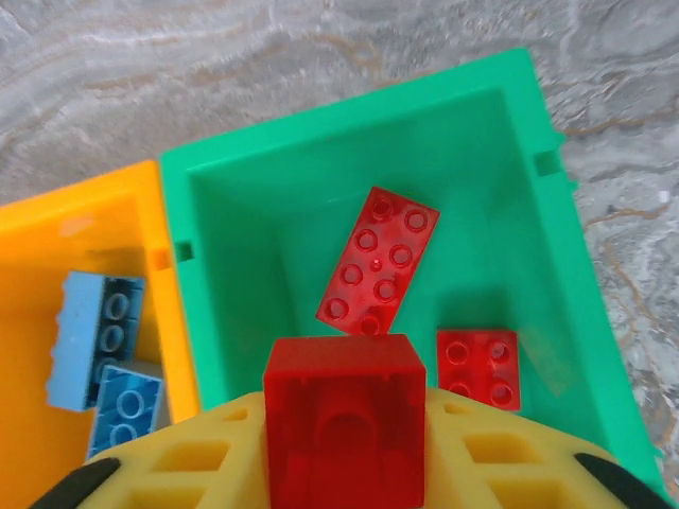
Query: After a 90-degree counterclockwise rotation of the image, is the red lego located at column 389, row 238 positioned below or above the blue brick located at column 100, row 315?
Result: Above
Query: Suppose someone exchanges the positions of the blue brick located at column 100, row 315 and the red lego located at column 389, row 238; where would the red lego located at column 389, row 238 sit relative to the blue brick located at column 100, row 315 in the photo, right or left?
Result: Left
